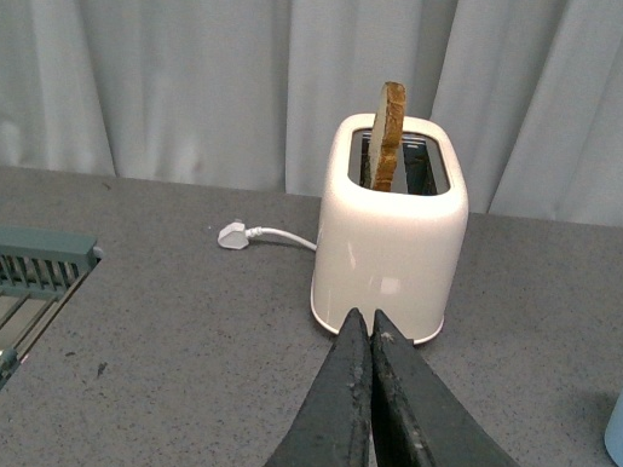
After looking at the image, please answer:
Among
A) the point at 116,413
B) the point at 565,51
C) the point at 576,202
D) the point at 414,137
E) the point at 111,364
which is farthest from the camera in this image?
the point at 576,202

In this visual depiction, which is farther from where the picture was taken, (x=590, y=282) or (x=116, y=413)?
(x=590, y=282)

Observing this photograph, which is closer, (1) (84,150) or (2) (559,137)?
(2) (559,137)

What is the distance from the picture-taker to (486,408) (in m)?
0.43

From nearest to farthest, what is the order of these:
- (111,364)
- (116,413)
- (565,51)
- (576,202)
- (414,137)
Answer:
(116,413)
(111,364)
(414,137)
(565,51)
(576,202)

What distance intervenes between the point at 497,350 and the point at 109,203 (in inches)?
21.39

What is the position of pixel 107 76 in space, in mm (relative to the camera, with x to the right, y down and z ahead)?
(-288, -221, 681)

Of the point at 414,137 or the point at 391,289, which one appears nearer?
the point at 391,289

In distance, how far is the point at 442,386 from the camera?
0.08 meters

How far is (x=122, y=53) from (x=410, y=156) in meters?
0.42

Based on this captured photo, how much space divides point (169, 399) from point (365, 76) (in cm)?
44.8

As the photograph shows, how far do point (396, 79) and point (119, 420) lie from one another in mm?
495

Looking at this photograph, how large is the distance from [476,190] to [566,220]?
0.488ft

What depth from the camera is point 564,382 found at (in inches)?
17.85

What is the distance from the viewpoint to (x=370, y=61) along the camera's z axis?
2.008ft

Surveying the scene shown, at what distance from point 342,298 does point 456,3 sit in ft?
1.26

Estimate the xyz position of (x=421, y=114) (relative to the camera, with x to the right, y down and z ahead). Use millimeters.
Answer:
(149, -161, 654)

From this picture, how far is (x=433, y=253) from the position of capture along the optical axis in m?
0.41

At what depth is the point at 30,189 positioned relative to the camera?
71.6cm

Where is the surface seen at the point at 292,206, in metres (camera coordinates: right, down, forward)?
(-0.028, -0.039, 0.704)

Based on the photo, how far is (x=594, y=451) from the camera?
0.39m

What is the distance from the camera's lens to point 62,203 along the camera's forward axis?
0.68m

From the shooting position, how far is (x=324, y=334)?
49.1cm
